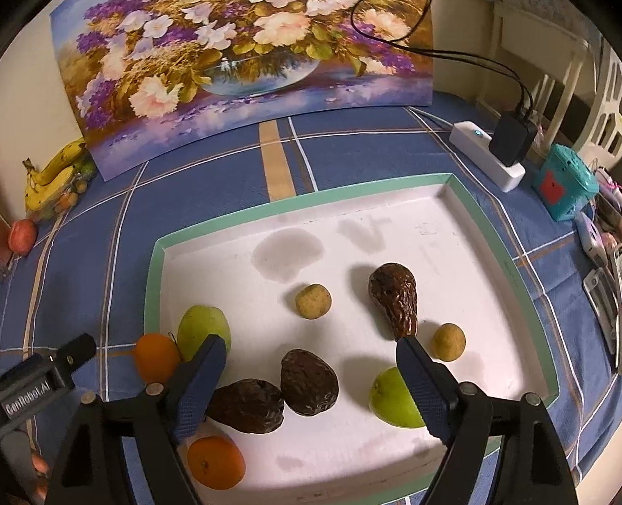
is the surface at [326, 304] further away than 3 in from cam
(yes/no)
Yes
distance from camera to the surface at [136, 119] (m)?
Around 0.271 m.
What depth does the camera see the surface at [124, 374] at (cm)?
The depth is 15.7 cm.
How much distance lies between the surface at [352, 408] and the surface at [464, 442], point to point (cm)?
Roughly 11.2 cm.
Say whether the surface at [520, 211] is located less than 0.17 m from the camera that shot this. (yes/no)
No
